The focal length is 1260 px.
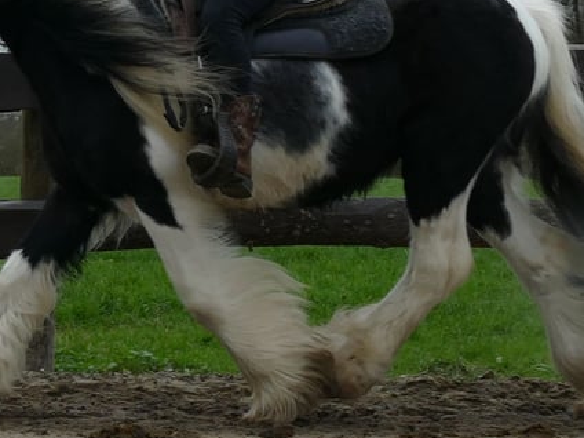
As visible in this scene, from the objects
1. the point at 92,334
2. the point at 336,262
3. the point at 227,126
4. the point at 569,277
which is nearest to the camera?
the point at 227,126

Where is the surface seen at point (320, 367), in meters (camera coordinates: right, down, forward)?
(0.11, 0.58, 5.00)

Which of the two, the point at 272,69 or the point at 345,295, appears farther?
the point at 345,295

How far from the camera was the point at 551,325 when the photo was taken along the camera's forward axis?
5565 mm

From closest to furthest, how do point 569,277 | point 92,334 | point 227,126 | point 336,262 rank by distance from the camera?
point 227,126 < point 569,277 < point 92,334 < point 336,262

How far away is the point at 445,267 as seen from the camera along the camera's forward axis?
521 centimetres

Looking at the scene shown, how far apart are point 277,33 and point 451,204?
39.4 inches

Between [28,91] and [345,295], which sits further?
[345,295]

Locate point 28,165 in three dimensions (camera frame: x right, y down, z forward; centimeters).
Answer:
(-134, -27, 635)

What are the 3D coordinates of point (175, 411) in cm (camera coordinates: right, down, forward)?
(-50, 82, 541)

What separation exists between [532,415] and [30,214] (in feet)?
8.35

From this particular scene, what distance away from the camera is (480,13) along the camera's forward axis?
5.28 m

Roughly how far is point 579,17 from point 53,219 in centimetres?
2431

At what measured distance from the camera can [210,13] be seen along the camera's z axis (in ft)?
15.8

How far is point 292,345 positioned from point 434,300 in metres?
0.72

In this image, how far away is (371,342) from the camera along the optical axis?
520 centimetres

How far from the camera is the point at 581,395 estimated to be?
5.59 meters

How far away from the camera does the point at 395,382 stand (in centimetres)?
631

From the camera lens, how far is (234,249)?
4.91 m

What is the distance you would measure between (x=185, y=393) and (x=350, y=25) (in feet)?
6.32

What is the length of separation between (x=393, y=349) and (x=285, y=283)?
568 millimetres

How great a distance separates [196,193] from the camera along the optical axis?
4.85m

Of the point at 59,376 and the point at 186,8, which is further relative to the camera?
the point at 59,376
